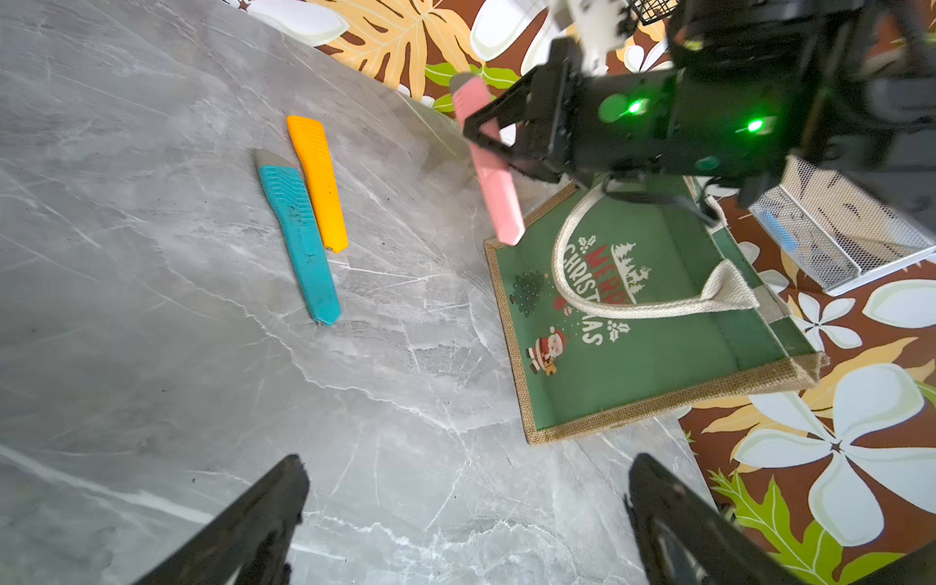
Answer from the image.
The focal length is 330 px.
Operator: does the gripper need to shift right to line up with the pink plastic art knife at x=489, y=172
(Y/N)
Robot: Y.
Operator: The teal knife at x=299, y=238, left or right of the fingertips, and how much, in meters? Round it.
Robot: 0.14 meters left.
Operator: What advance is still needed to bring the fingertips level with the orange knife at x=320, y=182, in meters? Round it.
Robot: 0.26 meters.
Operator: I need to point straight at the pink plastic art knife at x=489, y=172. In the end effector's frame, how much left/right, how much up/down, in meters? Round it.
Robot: 0.02 meters right; 0.05 meters up.
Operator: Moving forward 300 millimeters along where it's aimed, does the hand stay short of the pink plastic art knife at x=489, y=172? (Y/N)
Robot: N.
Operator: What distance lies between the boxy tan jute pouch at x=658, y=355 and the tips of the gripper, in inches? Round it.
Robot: 10 inches.
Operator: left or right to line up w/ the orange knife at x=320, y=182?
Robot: Left.
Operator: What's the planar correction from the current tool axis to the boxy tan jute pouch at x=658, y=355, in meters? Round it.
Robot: 0.17 meters right; 0.09 meters down.
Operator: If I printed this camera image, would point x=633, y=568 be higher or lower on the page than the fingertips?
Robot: Lower.
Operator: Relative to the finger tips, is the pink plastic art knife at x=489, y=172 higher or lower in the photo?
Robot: Higher.
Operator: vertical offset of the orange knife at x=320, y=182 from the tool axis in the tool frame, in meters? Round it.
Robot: 0.03 meters up.
